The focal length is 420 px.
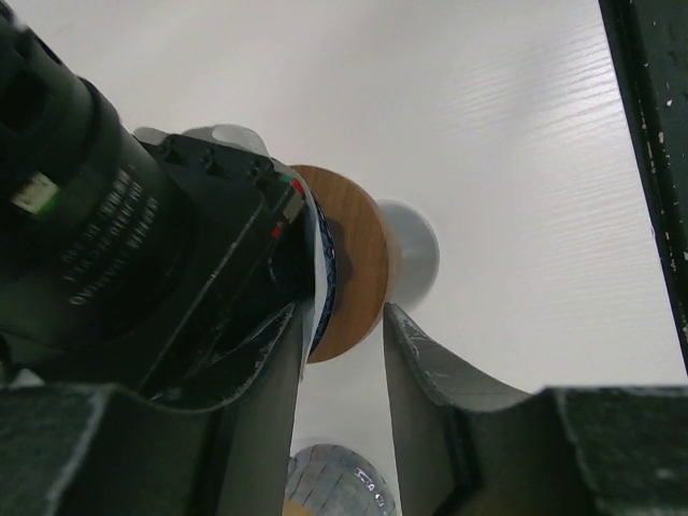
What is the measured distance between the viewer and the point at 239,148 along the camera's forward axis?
0.432ft

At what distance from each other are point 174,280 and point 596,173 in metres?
0.277

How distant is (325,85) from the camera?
0.355 meters

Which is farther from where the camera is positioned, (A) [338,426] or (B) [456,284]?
(A) [338,426]

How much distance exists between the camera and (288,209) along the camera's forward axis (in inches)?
4.87

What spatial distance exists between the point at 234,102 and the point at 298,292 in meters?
0.309

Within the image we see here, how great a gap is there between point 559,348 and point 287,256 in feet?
0.775

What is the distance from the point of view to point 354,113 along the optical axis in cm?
34.5

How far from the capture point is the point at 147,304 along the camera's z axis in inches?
4.08

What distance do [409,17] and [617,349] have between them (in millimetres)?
285

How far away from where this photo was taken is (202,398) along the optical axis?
7.0 cm

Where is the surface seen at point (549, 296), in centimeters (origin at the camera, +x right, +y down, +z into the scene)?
(14.1, 2.4, 29.1)

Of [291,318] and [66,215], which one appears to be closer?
[66,215]

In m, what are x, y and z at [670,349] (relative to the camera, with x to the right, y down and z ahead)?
(0.205, 0.056, 0.264)

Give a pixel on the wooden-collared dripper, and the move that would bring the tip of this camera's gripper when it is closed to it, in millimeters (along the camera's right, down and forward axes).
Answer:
[355, 263], offset (5, -16, 41)

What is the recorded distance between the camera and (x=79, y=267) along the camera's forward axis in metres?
0.087

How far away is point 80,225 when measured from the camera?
3.26 inches

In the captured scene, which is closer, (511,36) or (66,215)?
(66,215)
